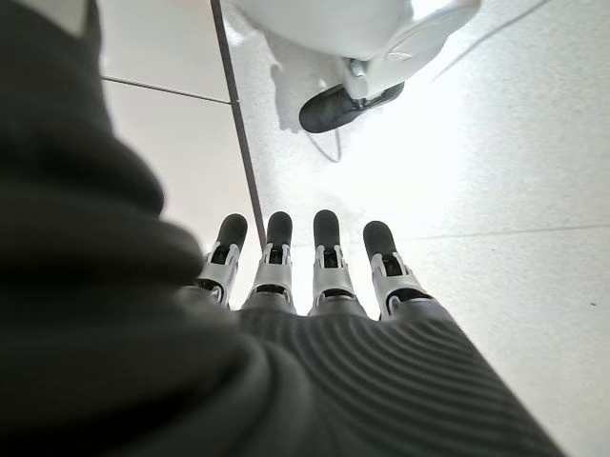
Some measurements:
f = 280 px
Prompt: Pixel (x=579, y=116) — depth? No need to be exact. Answer in a sentence.
Response: Its depth is about 43 centimeters.

Prompt: Pixel (x=203, y=194) — depth? No need to be exact. Answer in a sentence.
Response: Its depth is about 36 centimeters.

Prompt: Pixel (x=438, y=222) — depth? No need to be exact. Answer in a sentence.
Response: Its depth is about 52 centimeters.

